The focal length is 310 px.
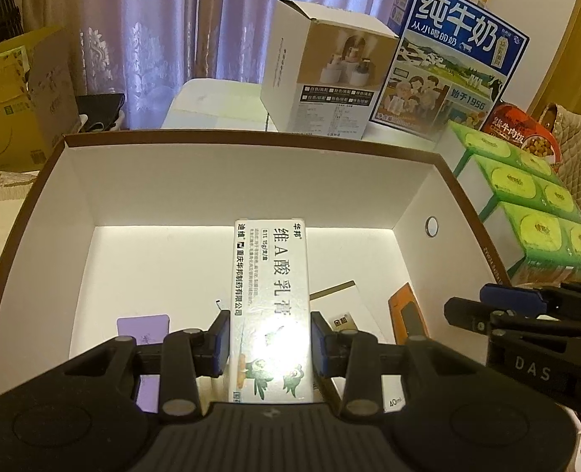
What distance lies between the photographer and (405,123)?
51.8 centimetres

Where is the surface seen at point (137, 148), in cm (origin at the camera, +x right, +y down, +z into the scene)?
(-12.0, -7.0, 22.1)

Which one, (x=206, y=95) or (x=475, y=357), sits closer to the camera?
(x=475, y=357)

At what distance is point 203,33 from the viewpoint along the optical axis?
3.431 feet

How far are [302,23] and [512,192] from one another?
328mm

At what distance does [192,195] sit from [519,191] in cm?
39.2

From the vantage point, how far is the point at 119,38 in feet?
3.472

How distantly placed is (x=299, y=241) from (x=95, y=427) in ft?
0.421

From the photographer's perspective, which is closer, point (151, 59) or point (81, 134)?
point (81, 134)

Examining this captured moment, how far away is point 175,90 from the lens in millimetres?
1329

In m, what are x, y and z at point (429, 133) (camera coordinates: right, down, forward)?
(0.262, -0.191, 0.526)

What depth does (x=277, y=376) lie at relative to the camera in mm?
125

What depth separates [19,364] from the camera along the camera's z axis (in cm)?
12.4

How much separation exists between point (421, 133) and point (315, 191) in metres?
0.354

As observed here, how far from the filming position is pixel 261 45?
117.4 centimetres

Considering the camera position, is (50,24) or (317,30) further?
(50,24)

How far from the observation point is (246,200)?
0.957 feet

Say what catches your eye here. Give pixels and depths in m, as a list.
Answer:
- purple card (142,330): 0.230 m
- white ointment box (270,277): 0.150 m
- brown-rimmed open box (239,185): 0.274 m
